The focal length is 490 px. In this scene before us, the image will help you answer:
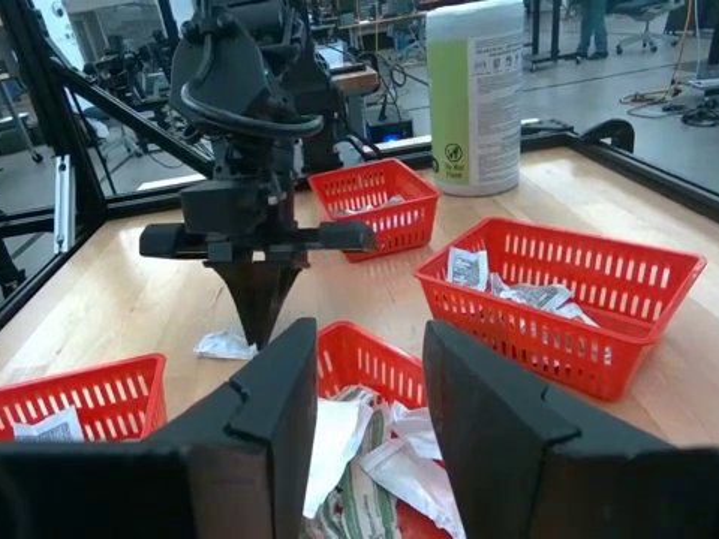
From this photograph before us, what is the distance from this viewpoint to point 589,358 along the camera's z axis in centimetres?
30.0

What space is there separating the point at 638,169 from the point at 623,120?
0.428 ft

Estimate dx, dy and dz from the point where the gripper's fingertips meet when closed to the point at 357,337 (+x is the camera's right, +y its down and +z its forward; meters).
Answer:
(-0.005, 0.023, 0.191)

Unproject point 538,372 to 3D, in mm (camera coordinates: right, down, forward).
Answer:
(117, 68, 330)

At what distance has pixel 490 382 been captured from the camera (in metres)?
0.077

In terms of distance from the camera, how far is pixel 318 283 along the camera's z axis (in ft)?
1.545

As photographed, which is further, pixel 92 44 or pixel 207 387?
pixel 92 44

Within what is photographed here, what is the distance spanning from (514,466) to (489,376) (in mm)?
15

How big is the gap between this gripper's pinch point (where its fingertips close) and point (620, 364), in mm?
234

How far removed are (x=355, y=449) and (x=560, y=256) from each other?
0.240m

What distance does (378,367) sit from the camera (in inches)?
11.58

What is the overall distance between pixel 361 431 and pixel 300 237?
164mm

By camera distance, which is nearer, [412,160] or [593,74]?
[412,160]

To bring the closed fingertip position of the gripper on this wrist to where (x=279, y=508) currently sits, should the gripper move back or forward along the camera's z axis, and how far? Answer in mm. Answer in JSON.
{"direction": "back", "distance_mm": 46}

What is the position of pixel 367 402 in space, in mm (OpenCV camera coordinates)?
(4, 74, 273)

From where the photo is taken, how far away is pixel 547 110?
2.946m

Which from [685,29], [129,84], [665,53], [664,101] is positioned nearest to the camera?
[129,84]

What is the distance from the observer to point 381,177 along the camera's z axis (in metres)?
0.603

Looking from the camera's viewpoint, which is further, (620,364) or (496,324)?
(496,324)

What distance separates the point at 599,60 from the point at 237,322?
448.0 cm

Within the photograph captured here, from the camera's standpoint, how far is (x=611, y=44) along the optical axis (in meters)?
4.260

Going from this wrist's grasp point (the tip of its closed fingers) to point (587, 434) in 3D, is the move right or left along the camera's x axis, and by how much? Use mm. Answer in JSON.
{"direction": "right", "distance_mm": 25}

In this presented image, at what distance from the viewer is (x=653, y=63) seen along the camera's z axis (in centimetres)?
367.0

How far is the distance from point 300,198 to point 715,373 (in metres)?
0.519

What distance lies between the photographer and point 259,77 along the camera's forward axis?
0.971ft

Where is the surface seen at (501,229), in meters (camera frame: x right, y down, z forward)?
(0.117, -0.033, 0.415)

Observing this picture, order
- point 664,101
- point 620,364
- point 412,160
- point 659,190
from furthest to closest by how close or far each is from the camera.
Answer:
point 664,101
point 412,160
point 659,190
point 620,364
